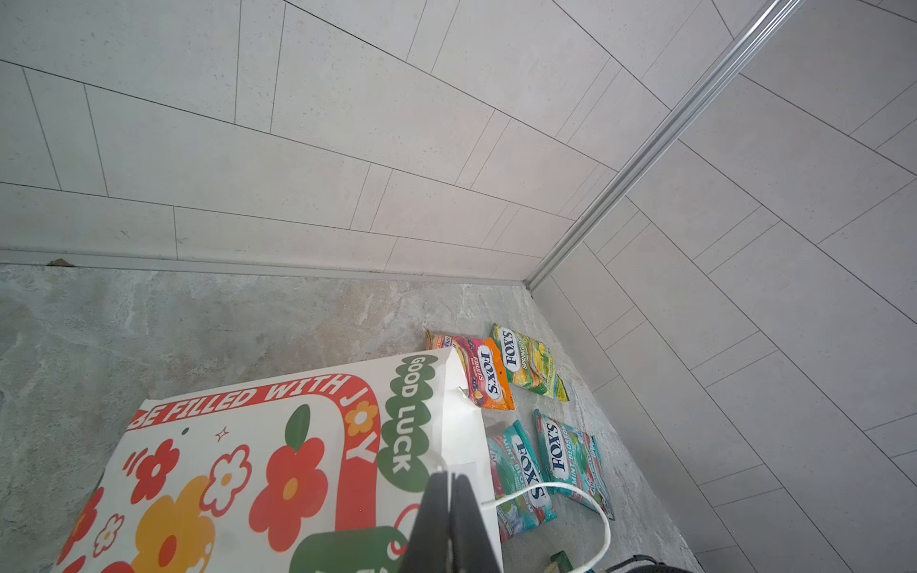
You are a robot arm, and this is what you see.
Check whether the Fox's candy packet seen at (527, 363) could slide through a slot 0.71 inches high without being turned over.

no

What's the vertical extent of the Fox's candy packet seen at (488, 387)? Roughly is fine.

1 inch

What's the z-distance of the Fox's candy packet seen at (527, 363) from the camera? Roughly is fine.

26 inches

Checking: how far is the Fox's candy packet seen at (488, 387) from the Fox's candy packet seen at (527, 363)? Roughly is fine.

5 inches

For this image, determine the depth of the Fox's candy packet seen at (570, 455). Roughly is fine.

23 inches

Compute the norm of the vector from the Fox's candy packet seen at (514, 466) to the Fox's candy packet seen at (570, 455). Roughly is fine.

5 inches

